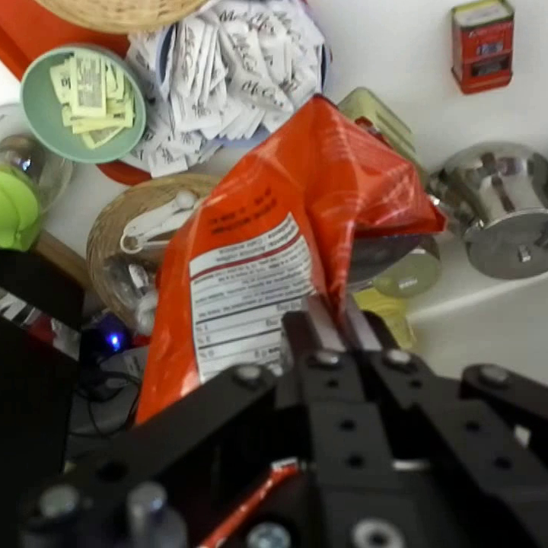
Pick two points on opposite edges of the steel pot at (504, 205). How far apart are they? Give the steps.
Actual size ≈ 14.7 cm
Edges: (472, 146), (544, 273)
Size in pixels = √((544 - 472)² + (273 - 146)²) = 146 px
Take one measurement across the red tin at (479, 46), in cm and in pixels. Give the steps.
Actual size ≈ 5.1 cm
Edges: (452, 47), (513, 46)
Size in pixels = √((513 - 452)² + (47 - 46)²) = 61 px
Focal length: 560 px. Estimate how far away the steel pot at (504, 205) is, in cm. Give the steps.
Distance = focal length · actual size / size in pixels = 560 · 14.7 / 146 = 56.4 cm
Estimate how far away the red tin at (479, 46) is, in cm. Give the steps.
Distance = focal length · actual size / size in pixels = 560 · 5.1 / 61 = 46.8 cm
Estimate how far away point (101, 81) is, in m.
0.518
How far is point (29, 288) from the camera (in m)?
0.654
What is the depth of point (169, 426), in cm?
10.3
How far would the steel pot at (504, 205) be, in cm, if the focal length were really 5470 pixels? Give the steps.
Distance = focal length · actual size / size in pixels = 5470 · 14.7 / 146 = 550.7 cm
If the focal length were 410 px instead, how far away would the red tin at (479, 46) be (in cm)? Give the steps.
Distance = focal length · actual size / size in pixels = 410 · 5.1 / 61 = 34.3 cm
